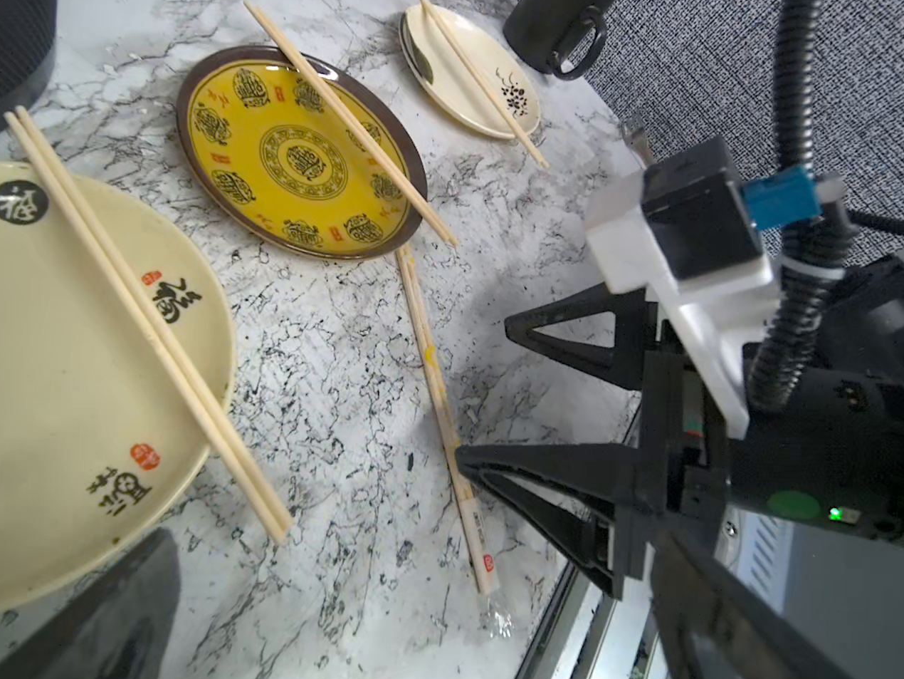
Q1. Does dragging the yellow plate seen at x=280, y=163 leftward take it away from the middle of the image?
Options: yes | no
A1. yes

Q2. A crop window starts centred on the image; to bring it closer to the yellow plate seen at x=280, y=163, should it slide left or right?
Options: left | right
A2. left

